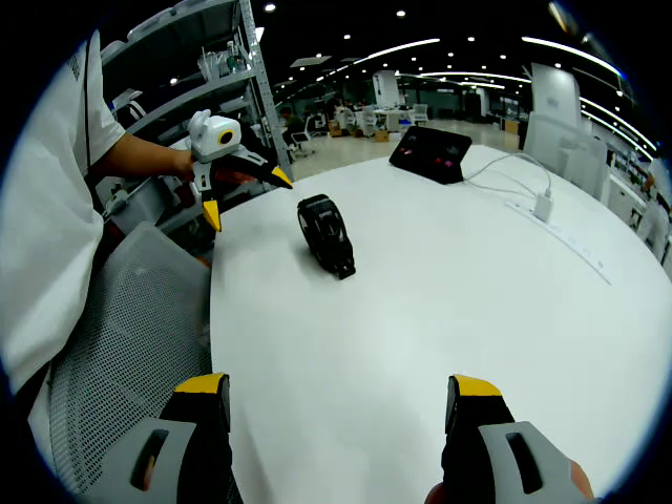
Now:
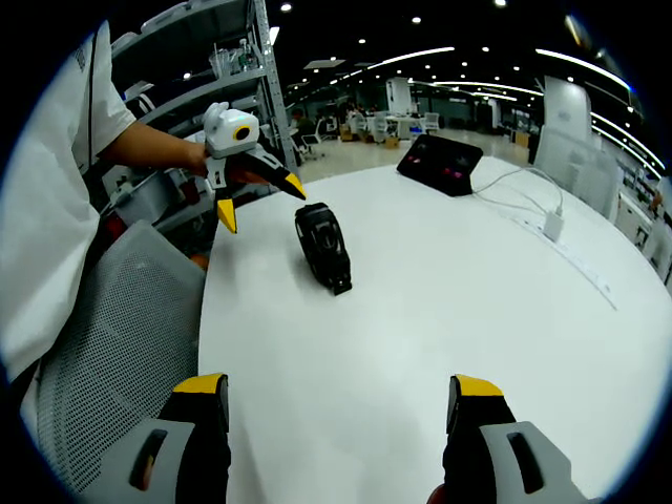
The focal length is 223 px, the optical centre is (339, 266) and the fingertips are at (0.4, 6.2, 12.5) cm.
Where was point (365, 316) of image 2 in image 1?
[367, 306]
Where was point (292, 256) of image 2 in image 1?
[296, 246]
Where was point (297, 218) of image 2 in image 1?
[300, 210]
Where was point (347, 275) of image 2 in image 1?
[350, 260]
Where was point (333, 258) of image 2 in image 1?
[336, 245]
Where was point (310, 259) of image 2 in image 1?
[313, 248]
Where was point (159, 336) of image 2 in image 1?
[168, 334]
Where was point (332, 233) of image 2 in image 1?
[334, 221]
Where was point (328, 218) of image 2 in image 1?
[329, 208]
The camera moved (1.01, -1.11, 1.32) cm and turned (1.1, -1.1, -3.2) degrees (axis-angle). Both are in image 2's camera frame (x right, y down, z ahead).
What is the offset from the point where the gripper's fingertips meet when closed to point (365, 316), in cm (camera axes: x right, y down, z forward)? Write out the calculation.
Same point in image 1: (367, 306)
Lens distortion: small
Without the rotation = (367, 306) rotated by (-1.1, 1.1, 3.2) degrees = (369, 312)
Parallax in x = 369 - 365 = 4 px, too small to triangulate
Estimated depth ≈ 22.7 cm
Right of the camera ≈ 2.8 cm
Down from the camera ≈ 5.2 cm
From the fingertips = (right, down, depth) - fingertips = (2.8, 5.2, 22.7) - (0.4, 6.2, 12.5) = (2.4, -1.0, 10.2) cm
Between the fingers? no
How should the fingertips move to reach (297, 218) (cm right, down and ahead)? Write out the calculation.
Same point in image 1: (300, 210)
Lens distortion: too large to triangulate
Estimated depth ≈ 26.8 cm
Right of the camera = (x - centre x) · depth / focal length = (297 - 339) · 26.8 / 223 = -5.0 cm
Down from the camera = (y - centre y) · depth / focal length = (218 - 266) · 26.8 / 223 = -5.8 cm
From the fingertips = (right, down, depth) - fingertips = (-5.0, -5.8, 26.8) - (0.4, 6.2, 12.5) = (-5.4, -12.0, 14.3) cm
Between the fingers? no
